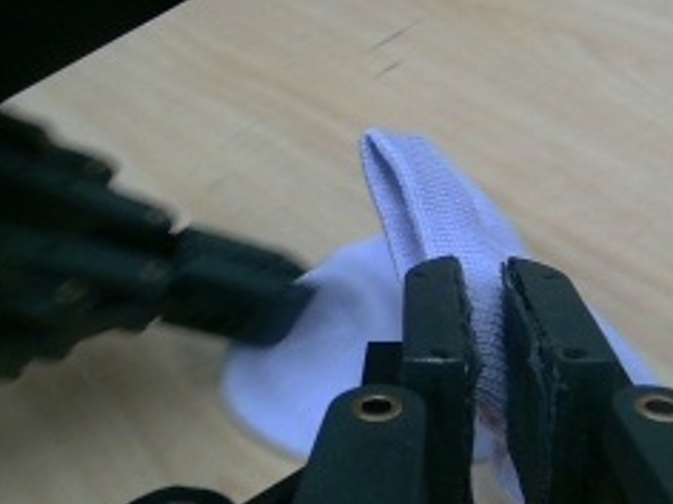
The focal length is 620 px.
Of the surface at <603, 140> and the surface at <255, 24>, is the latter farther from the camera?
yes
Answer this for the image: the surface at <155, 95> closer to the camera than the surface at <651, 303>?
no
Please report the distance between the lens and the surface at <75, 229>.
Roughly 17.8 cm from the viewpoint.
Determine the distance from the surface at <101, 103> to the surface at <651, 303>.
Best guess: 27.8 cm.
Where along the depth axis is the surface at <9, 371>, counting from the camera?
Maybe 17.0 cm.
